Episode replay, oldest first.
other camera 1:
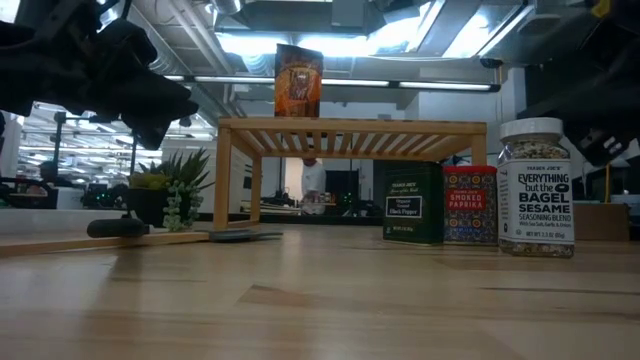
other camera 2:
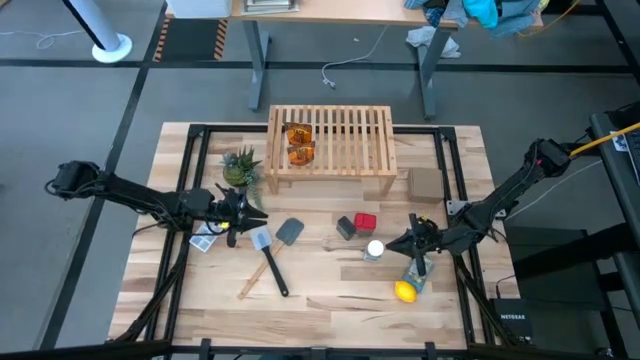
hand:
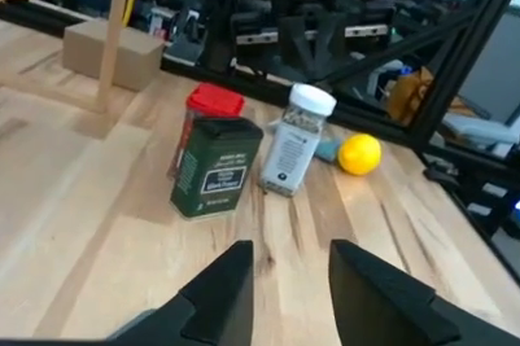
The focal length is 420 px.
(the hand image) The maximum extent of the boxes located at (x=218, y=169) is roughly 9.1 centimeters.
